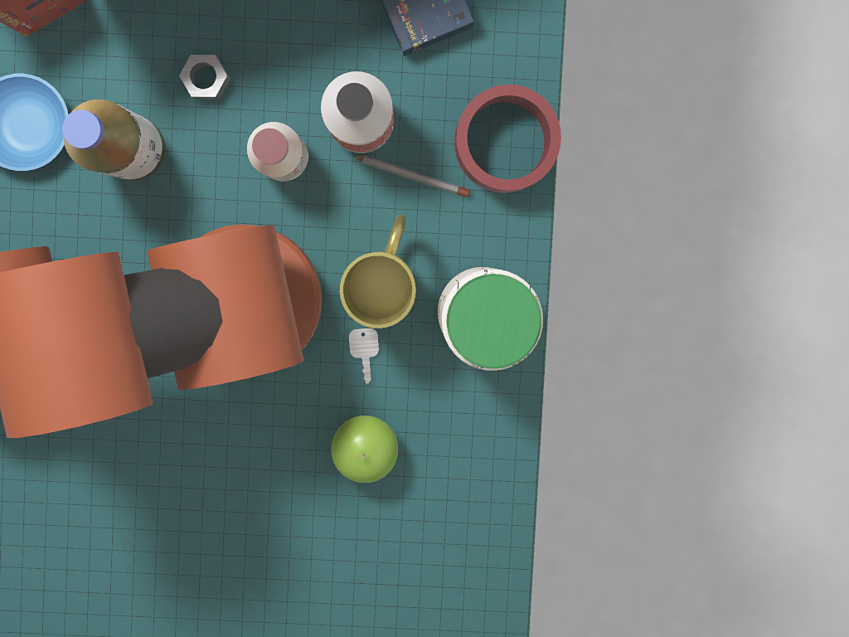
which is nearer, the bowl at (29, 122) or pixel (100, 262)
Going with pixel (100, 262).
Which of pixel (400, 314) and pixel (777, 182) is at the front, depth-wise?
Going with pixel (400, 314).
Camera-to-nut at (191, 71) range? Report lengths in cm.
Somewhere near 104.1 cm.
